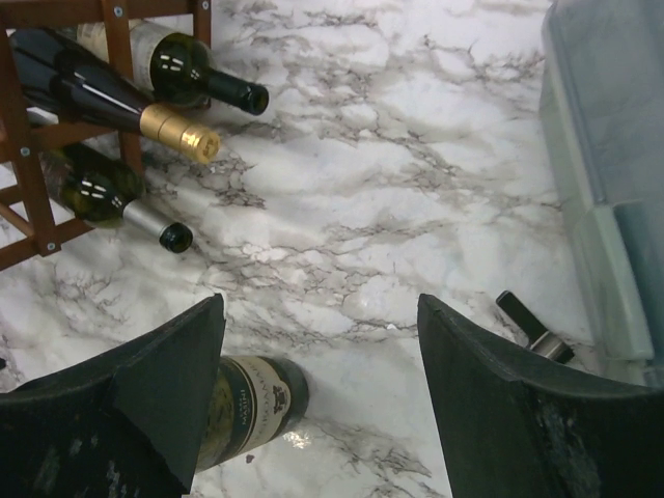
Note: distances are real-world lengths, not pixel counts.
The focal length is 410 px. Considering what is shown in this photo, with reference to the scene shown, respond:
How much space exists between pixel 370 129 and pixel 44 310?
0.463 metres

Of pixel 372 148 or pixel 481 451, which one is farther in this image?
pixel 372 148

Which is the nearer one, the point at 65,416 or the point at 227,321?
the point at 65,416

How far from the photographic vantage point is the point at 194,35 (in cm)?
45.6

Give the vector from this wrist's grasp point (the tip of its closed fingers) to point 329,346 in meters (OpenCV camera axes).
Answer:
(0.000, 0.072, 0.249)

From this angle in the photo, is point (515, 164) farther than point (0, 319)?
No

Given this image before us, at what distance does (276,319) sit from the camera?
420 mm

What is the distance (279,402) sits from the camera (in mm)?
317

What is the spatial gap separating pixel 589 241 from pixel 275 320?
0.948 ft

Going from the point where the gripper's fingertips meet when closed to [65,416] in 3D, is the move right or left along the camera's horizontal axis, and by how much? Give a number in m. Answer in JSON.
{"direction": "left", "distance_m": 0.037}

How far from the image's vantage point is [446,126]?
0.422 meters

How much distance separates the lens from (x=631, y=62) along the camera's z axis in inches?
8.84

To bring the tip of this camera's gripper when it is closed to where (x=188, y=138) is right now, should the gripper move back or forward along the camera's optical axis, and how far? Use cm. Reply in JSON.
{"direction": "forward", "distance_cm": 16.5}

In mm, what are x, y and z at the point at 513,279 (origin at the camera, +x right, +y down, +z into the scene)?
(161, 25, 367)

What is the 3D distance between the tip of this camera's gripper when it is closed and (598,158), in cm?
22.2

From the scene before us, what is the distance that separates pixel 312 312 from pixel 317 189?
134mm

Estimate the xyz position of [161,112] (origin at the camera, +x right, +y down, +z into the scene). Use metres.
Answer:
(-0.140, -0.112, 0.325)

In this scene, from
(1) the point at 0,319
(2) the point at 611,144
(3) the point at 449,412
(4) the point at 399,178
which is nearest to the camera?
(3) the point at 449,412

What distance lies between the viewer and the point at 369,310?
39.6 centimetres

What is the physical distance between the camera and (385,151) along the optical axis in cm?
43.4

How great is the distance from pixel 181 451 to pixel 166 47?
1.358ft

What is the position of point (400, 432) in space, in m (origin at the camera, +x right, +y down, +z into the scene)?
(0.059, 0.161, 0.361)

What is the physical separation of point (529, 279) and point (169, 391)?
33.9 centimetres

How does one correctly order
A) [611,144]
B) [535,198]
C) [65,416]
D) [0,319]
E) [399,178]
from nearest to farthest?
1. [65,416]
2. [611,144]
3. [535,198]
4. [399,178]
5. [0,319]

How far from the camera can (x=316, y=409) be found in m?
0.386

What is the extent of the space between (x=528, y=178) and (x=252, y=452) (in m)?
0.375

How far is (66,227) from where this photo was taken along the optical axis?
0.431 m
